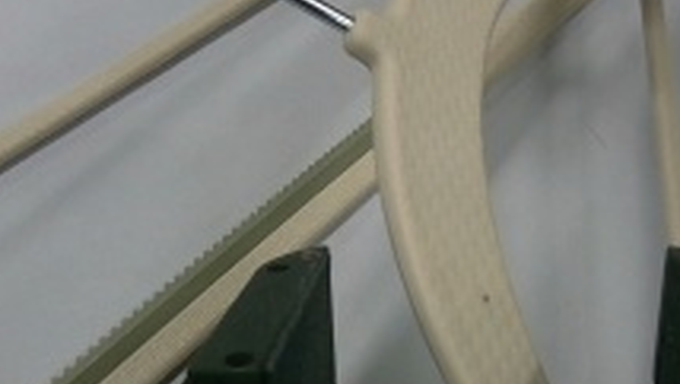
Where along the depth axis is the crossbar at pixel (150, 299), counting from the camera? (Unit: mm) 135 mm
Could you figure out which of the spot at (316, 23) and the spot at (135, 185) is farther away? The spot at (316, 23)
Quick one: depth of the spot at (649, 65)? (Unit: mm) 192 mm
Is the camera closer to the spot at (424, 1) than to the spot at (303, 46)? Yep
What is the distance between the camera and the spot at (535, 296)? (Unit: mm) 145 mm
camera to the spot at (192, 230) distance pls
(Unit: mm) 145 mm
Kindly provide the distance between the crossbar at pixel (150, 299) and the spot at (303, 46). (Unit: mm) 76 mm
